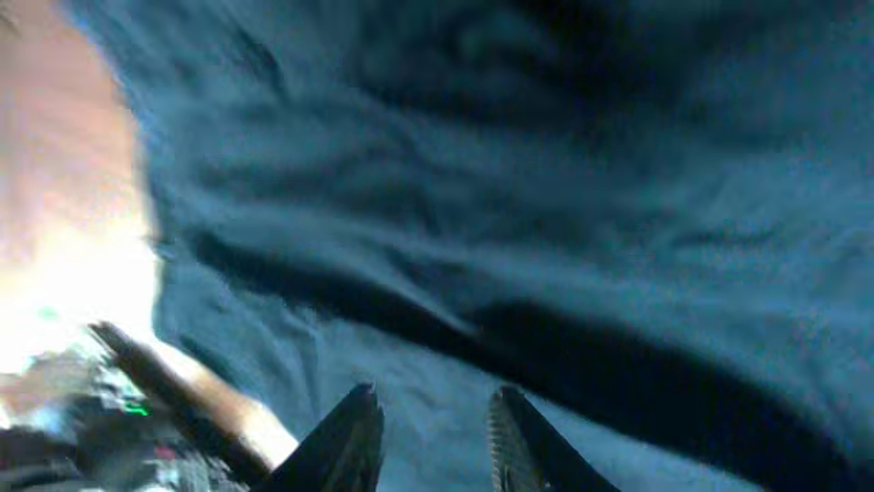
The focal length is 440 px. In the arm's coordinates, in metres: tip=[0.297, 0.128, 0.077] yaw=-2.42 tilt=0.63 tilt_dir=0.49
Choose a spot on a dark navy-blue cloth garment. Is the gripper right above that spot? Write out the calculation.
Dark navy-blue cloth garment: pixel (529, 193)
Where the gripper would land: (572, 283)
Error right in the picture ≈ -0.019 m
Error up in the picture ≈ 0.031 m
Picture right, in the arm's axes = (cos(yaw), sin(yaw)) = (cos(-2.42), sin(-2.42)) = (-0.751, -0.661)
Picture up, in the arm's axes = (-sin(yaw), cos(yaw)) = (0.661, -0.751)
Move = error right × picture right + error up × picture up = -0.019 × (-0.751, -0.661) + 0.031 × (0.661, -0.751) = (0.035, -0.011) m
New position = tip + move = (0.297, 0.128) + (0.035, -0.011) = (0.332, 0.117) m
Distance to move = √(0.035² + (-0.011)²) = 0.037 m
Lined up (within 0.02 m)? 0.037 ≥ 0.02, so no
